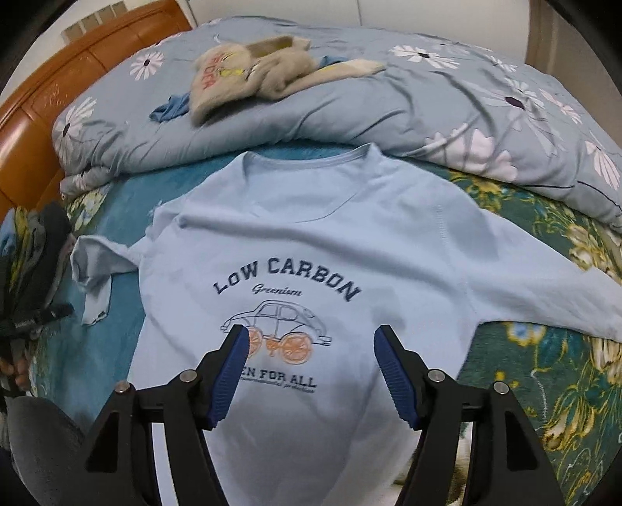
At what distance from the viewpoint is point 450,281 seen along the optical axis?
16.9 cm

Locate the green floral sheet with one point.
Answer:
(563, 389)

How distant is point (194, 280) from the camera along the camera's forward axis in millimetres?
233

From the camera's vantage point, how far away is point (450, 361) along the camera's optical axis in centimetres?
14.7

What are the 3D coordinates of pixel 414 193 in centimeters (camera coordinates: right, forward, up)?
(10.1, 21.0, 7.2)

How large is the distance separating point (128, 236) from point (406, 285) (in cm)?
40.8

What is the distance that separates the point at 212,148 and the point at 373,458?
430 millimetres

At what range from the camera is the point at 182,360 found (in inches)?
7.63

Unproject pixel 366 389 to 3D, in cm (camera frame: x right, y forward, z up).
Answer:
(4.2, 16.0, -9.1)

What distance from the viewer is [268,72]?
0.858 ft

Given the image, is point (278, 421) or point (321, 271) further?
point (321, 271)

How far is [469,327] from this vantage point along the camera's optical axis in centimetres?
15.4

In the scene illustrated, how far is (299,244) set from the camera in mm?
222

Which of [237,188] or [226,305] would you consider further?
[237,188]

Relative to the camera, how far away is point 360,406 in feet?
0.507

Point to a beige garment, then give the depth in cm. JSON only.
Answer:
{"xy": [248, 74], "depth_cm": 28.3}

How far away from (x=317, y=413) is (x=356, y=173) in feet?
0.788

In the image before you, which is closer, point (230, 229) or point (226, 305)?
point (226, 305)

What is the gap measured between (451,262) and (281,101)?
30.9cm

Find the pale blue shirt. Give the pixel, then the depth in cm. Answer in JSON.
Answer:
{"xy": [311, 242], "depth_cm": 22.0}

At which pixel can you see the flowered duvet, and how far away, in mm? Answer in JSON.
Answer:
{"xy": [428, 97], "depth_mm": 240}
